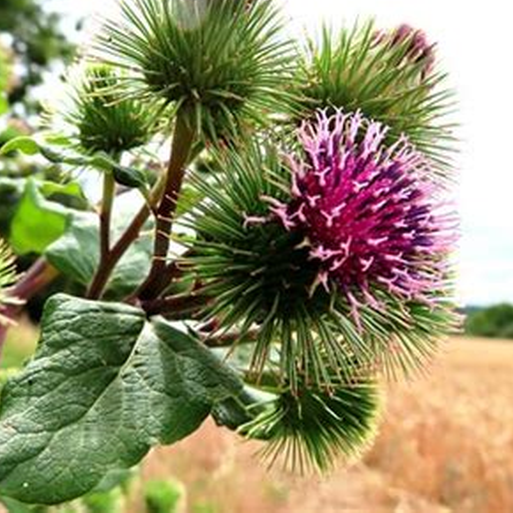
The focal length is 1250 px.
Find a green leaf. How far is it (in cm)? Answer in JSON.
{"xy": [98, 400], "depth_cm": 15.2}
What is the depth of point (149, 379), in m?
0.156
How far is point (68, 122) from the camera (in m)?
0.203
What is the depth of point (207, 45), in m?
0.180
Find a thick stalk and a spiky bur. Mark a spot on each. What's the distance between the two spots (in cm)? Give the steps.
Thick stalk: at (168, 206), depth: about 17.5 cm
Spiky bur: at (328, 250), depth: about 15.6 cm
Difference across the image: about 2.1 cm
Depth difference = 17.5 - 15.6 = 1.9 cm
Distance = sqrt(difference across the image^2 + depth difference^2) = sqrt(2.1^2 + 1.9^2) = 2.8 cm
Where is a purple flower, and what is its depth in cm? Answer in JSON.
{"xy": [367, 213], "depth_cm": 16.1}
